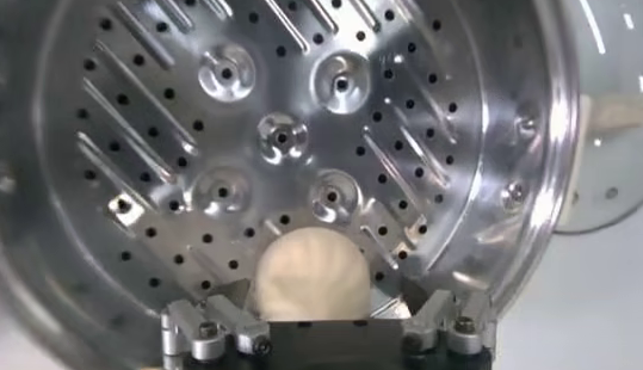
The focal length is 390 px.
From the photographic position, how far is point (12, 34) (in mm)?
185

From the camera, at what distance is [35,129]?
0.706 ft

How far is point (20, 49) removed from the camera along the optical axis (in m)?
0.195

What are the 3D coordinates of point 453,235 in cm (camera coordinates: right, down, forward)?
(9.8, 3.8, 29.0)

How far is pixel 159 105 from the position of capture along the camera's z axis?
23.9cm

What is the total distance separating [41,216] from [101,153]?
0.049m

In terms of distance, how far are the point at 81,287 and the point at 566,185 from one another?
0.294 m

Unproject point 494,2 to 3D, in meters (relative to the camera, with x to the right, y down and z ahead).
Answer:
(0.104, -0.110, 0.242)

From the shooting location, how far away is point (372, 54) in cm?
26.0

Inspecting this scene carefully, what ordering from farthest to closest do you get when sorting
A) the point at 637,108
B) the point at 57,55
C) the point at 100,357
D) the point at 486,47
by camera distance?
the point at 637,108, the point at 486,47, the point at 57,55, the point at 100,357

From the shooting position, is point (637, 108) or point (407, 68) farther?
point (637, 108)

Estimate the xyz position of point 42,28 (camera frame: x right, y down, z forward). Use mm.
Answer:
(-147, -82, 205)

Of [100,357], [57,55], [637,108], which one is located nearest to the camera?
[100,357]

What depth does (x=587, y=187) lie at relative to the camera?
0.487 m

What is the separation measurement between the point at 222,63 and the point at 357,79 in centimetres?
8.6

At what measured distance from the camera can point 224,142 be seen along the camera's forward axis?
0.250 m

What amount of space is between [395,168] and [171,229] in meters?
0.157

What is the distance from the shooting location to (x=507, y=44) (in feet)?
0.806

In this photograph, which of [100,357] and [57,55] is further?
[57,55]

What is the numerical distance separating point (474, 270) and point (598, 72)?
1.174 feet

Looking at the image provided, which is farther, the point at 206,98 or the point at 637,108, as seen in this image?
the point at 637,108

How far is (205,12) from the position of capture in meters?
0.235

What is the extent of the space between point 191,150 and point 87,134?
0.061 meters
